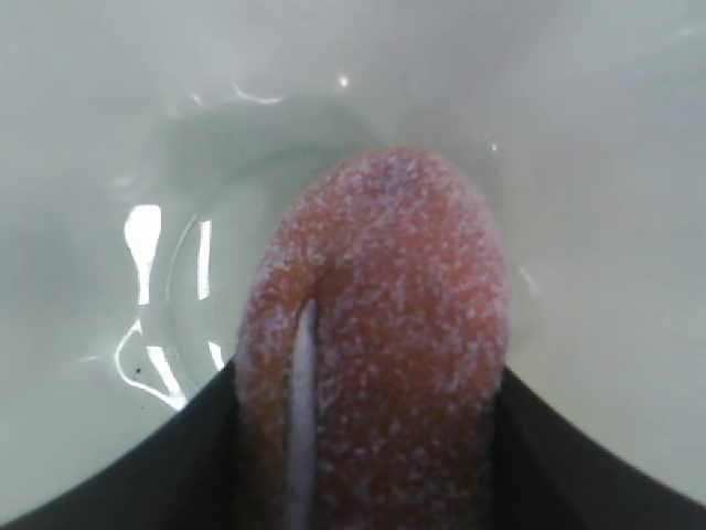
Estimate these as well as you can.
jaw tip to the plate seen at column 134, row 133 distance:
0.08 metres
finger-to-bread seen at column 386, row 320 gap:
0.03 metres
